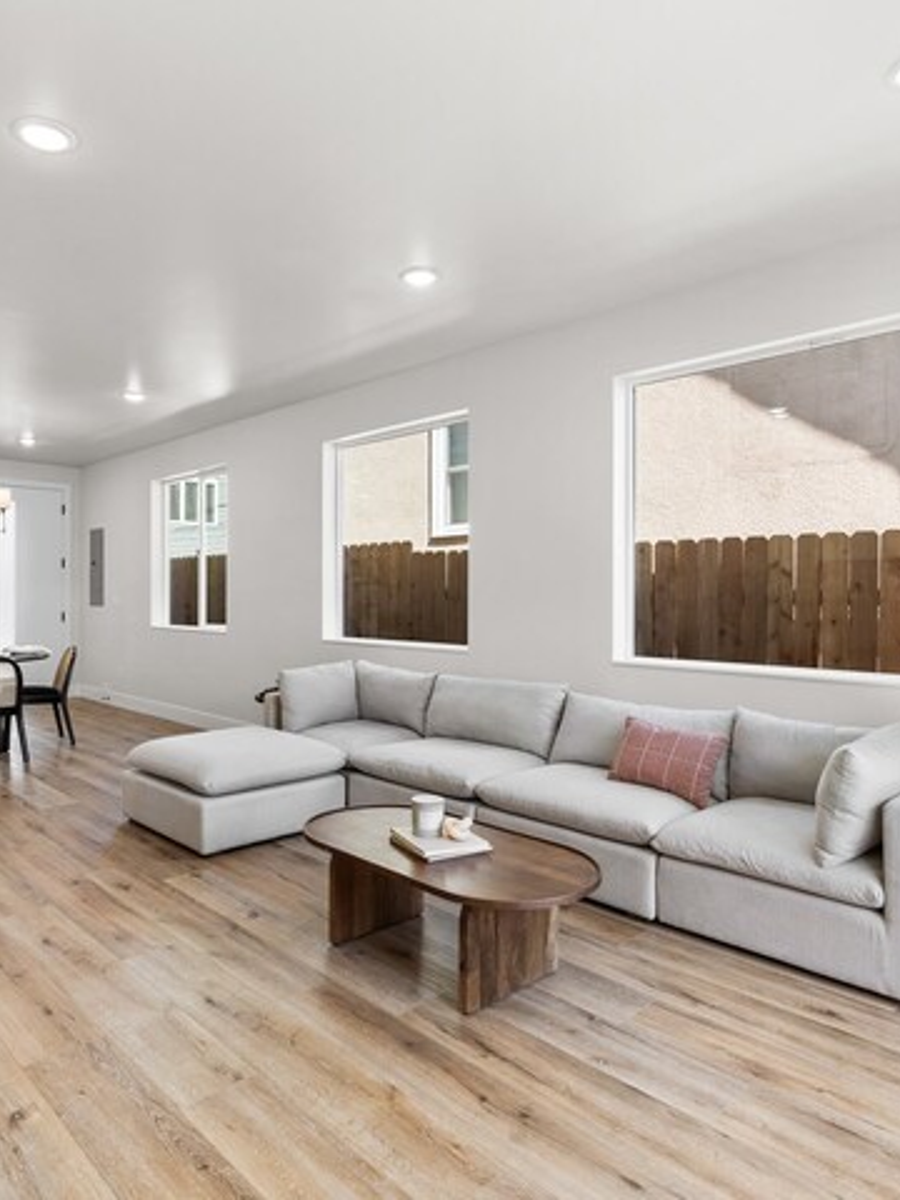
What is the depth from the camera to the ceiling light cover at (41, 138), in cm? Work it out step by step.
Edge pixels: (13, 130), (74, 141)
Actual size across the line of sight ~ 19.1 cm
Apparent size = sqrt((74 - 13)**2 + (141 - 130)**2) = 62 px
Focal length ~ 830 px
Depth = focal length * actual size / apparent size = 830 * 19.1 / 62 = 255.7 cm
